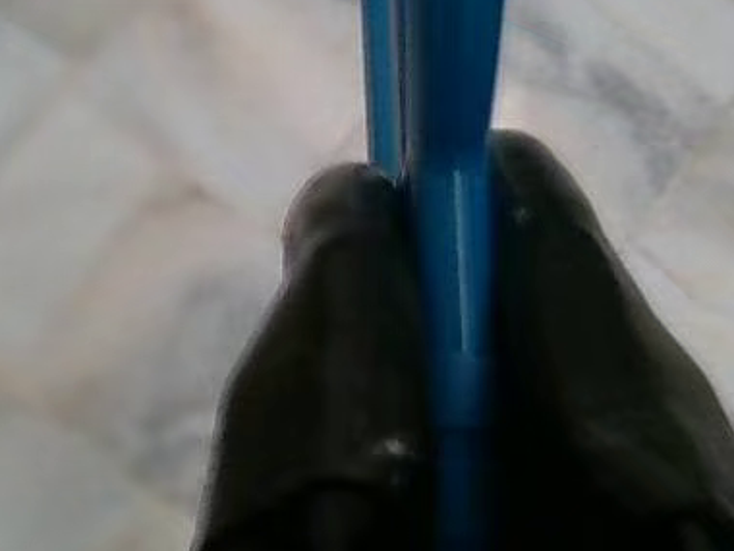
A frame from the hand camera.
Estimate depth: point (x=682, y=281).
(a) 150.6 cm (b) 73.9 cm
b
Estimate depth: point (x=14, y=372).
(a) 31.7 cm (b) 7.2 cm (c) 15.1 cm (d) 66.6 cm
d
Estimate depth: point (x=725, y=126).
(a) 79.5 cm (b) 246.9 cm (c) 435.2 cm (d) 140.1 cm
a
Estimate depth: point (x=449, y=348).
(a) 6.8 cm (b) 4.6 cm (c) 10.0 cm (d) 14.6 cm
a
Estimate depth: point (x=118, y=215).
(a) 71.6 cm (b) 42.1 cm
a
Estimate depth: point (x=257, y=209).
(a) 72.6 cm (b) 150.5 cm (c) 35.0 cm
a
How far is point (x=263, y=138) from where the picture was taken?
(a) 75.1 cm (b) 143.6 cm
a
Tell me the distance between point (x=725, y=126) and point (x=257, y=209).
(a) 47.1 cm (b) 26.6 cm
a
